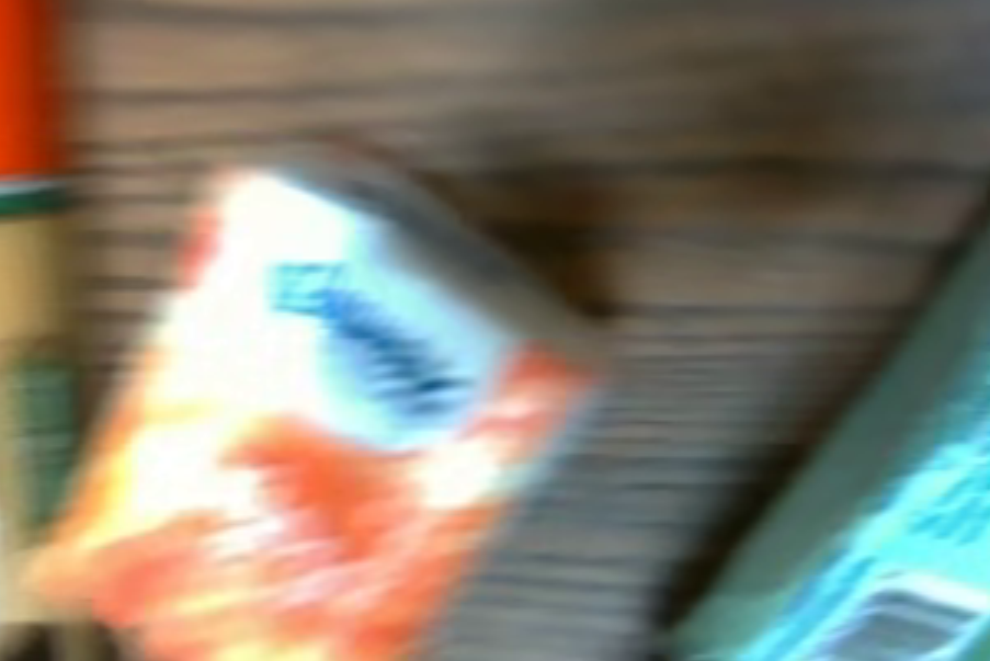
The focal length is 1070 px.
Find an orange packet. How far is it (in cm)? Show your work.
Pixel: (304, 481)
Edges: (143, 339), (473, 562)
Span in the image = √((473 - 143)² + (562 - 339)²) = 398 px
Physical span ≈ 5.2 cm
Depth = focal length · physical span / span in the image = 1070 · 5.2 / 398 = 14.0 cm
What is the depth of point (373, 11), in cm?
14.8
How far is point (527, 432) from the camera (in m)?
0.129
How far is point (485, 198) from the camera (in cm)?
14.9
